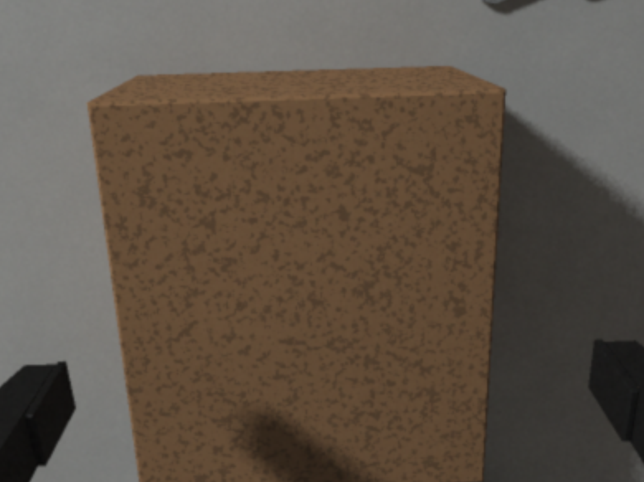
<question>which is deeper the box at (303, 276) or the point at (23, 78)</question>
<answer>point at (23, 78)</answer>
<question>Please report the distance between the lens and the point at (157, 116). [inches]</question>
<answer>5.9</answer>
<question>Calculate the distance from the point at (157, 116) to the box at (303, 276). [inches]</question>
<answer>2.0</answer>
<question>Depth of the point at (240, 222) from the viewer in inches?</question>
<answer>6.3</answer>
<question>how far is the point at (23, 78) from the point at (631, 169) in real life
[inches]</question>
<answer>7.5</answer>
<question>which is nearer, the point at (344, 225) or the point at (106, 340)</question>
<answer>point at (344, 225)</answer>
